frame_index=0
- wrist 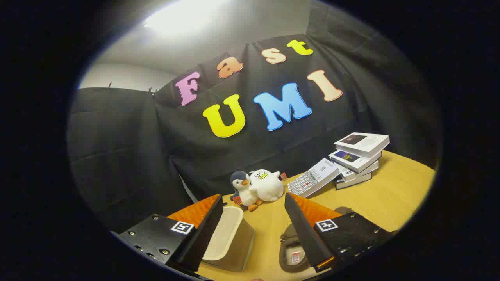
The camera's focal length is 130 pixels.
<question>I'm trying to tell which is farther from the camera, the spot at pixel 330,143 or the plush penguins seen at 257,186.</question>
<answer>The spot at pixel 330,143 is farther.</answer>
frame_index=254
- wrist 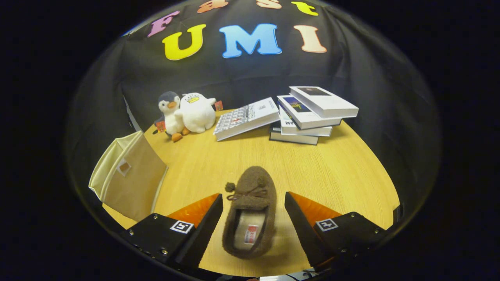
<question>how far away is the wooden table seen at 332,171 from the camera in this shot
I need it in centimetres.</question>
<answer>The wooden table seen at 332,171 sits about 29.4 cm away.</answer>
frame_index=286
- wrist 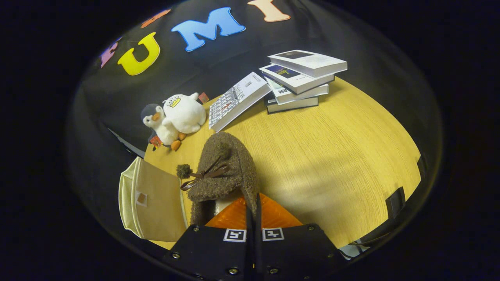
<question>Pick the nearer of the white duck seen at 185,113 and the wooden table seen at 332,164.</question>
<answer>The wooden table, I think.</answer>
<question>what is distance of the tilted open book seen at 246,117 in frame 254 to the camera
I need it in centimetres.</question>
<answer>44.5 cm or so.</answer>
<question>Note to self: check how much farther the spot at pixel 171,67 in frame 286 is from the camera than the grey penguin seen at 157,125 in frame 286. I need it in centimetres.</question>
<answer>The gap is 7.0 cm.</answer>
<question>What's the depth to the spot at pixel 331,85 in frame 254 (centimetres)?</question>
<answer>Roughly 65.8 cm.</answer>
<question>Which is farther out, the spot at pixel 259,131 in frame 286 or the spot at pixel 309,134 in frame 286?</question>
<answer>I'd go with the spot at pixel 259,131 in frame 286.</answer>
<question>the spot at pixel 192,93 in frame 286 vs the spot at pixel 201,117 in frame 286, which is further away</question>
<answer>The spot at pixel 192,93 in frame 286 sits farther back.</answer>
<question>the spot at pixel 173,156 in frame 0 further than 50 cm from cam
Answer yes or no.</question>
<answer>yes</answer>
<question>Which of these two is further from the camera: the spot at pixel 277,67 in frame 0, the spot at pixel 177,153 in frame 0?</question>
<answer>The farther one is the spot at pixel 177,153 in frame 0.</answer>
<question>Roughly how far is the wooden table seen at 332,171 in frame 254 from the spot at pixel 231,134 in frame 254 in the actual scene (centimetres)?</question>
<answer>About 35.5 cm apart.</answer>
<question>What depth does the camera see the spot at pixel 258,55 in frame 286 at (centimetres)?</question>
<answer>The camera is 55.6 cm from the spot at pixel 258,55 in frame 286.</answer>
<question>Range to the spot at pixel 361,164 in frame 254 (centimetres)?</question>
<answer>Its depth is about 28.8 cm.</answer>
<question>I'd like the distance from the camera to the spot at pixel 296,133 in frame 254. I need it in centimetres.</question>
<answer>39.5 cm or so.</answer>
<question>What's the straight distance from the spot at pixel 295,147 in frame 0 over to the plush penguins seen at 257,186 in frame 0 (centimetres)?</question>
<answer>It comes to 44.1 cm.</answer>
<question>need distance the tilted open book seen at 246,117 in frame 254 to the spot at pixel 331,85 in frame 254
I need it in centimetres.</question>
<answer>They're about 69.7 cm apart.</answer>
